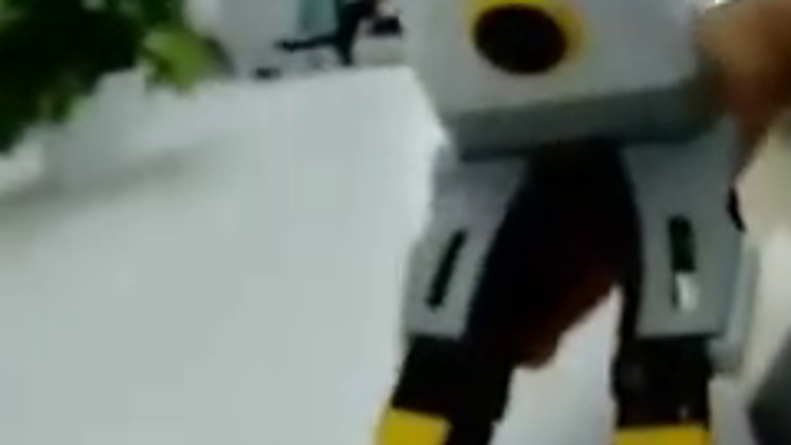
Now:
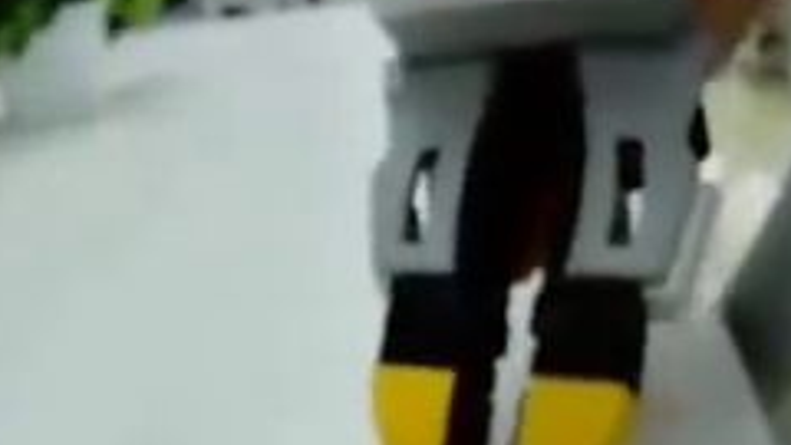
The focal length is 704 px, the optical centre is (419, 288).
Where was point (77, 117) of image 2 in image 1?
[118, 181]
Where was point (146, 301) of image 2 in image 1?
[202, 388]
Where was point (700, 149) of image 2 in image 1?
moved
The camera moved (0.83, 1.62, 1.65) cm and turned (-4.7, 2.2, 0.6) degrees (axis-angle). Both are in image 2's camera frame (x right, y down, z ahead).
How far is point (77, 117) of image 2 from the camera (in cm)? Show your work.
Same point in image 1: (118, 181)
Lens distortion: too large to triangulate
Depth by eye ≈ 69.9 cm
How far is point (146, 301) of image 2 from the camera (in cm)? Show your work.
Same point in image 1: (202, 388)
Lens distortion: too large to triangulate
Depth by eye ≈ 29.2 cm
